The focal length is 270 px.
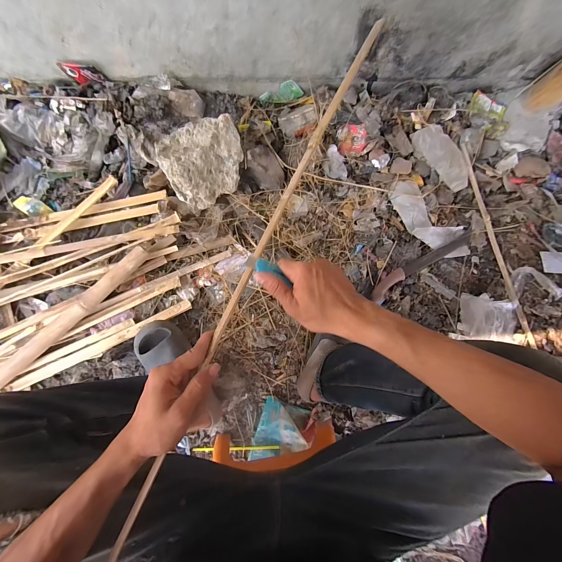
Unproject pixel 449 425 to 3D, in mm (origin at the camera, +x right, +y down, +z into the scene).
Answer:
(212, 181, 336)

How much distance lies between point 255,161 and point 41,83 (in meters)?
0.599

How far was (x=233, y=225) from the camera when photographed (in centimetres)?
77.6

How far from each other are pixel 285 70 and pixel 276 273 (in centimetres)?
69.6

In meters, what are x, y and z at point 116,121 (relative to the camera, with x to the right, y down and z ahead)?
(-0.443, -0.428, 0.719)

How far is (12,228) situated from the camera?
0.700m

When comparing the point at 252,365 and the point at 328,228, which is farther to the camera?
the point at 328,228

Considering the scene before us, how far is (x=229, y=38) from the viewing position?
641mm

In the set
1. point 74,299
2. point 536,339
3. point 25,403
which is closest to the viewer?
point 25,403

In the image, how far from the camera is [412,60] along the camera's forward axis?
74.2cm

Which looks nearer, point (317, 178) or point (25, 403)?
point (25, 403)

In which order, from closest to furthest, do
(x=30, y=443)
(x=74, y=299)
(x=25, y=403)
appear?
(x=30, y=443)
(x=25, y=403)
(x=74, y=299)

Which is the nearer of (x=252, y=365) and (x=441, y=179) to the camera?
(x=252, y=365)

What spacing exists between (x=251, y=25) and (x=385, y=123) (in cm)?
44.9

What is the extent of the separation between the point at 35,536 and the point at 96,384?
0.756ft

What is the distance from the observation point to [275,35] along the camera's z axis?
2.131ft

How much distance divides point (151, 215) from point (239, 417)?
62.0 centimetres

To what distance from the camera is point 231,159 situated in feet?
2.340

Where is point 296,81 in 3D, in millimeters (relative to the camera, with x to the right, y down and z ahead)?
(46, -572, 765)

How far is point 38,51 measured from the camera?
0.634m

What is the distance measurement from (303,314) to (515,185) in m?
0.970

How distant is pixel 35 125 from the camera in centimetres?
71.7

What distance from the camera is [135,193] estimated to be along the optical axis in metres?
0.758
